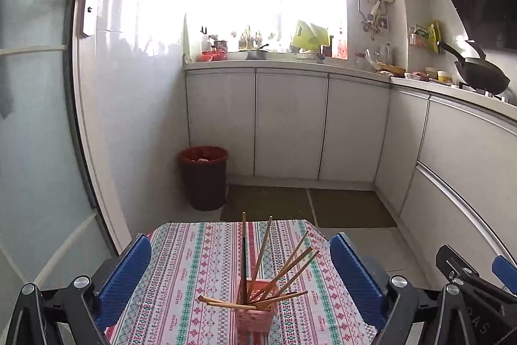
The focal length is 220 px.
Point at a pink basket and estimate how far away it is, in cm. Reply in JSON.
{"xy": [254, 317], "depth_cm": 32.4}
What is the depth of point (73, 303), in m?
0.051
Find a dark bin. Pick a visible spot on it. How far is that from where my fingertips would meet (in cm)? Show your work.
Where the fingertips would meet: pixel (241, 233), depth ≈ 13.1 cm
Dark bin: pixel (203, 177), depth ≈ 110.6 cm
Forward = object depth - fingertip depth = 110.6 - 13.1 = 97.5 cm
Right of the fingertips ≈ -19.4 cm
Down from the fingertips ≈ -2.4 cm
Straight-line distance = √(forward² + right² + down²) = √(97.5² + (-19.4)² + (-2.4)²) = 99.4 cm
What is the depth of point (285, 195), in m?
1.322
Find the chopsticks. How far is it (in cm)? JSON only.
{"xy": [279, 275], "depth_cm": 35.7}
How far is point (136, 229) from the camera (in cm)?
78.1
